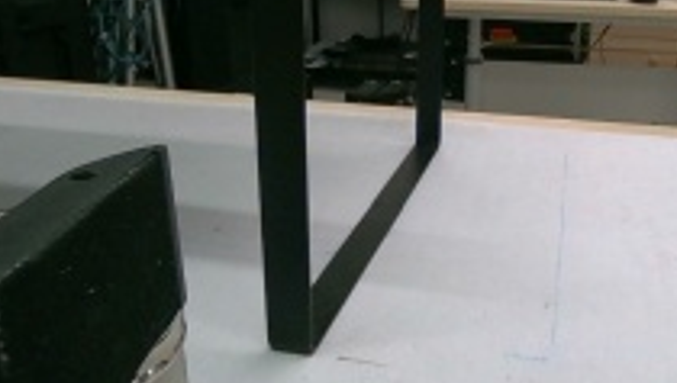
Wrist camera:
Of pixel (x=30, y=4) and pixel (x=610, y=82), the camera is closer to pixel (x=610, y=82).
Pixel (x=575, y=146) and pixel (x=610, y=82) are 1412 millimetres apart.
The camera sees pixel (x=652, y=275) at a depth of 262 millimetres.
Taking depth into account, pixel (x=656, y=178) and pixel (x=443, y=188) are 115 millimetres apart.
The depth of pixel (x=20, y=165) is 406 millimetres.
